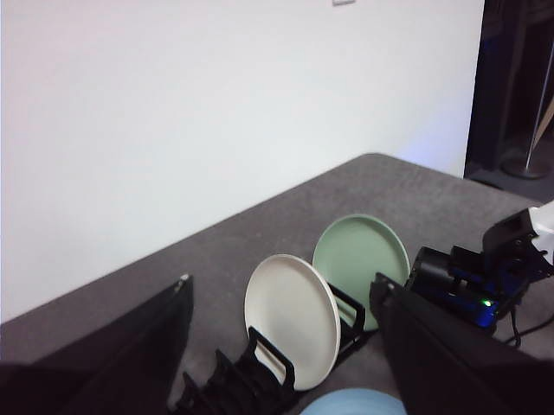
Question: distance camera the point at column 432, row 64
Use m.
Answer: 1.334 m.

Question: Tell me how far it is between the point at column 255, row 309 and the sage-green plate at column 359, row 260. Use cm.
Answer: 20.1 cm.

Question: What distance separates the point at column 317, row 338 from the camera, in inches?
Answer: 22.8 in.

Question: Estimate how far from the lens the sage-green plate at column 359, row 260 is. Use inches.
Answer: 27.5 in.

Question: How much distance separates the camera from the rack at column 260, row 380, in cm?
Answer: 61.2 cm.

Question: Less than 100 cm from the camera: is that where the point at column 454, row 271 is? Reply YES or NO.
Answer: YES.

